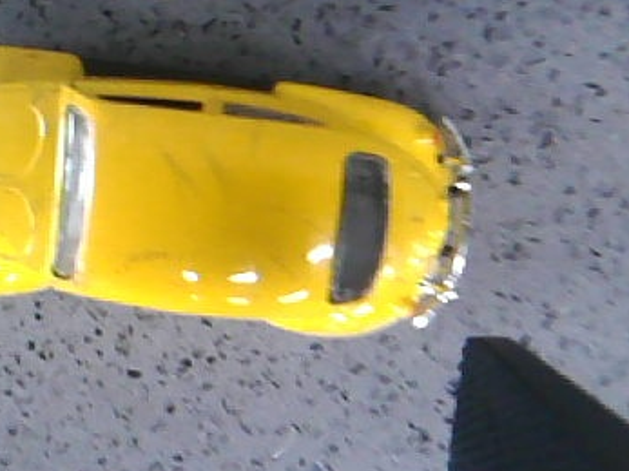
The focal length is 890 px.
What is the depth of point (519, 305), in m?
0.19
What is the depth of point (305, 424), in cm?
19.2
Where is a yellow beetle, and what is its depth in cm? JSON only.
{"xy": [303, 209], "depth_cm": 15.1}
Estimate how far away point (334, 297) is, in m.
0.16
